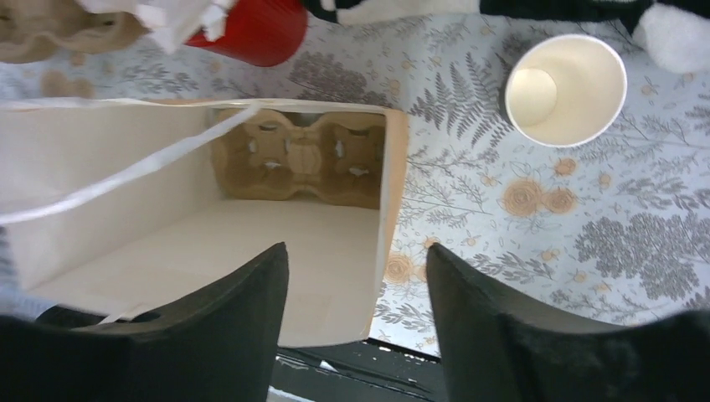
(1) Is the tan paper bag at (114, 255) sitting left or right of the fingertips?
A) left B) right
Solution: A) left
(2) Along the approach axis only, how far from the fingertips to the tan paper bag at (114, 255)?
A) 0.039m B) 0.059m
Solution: B) 0.059m
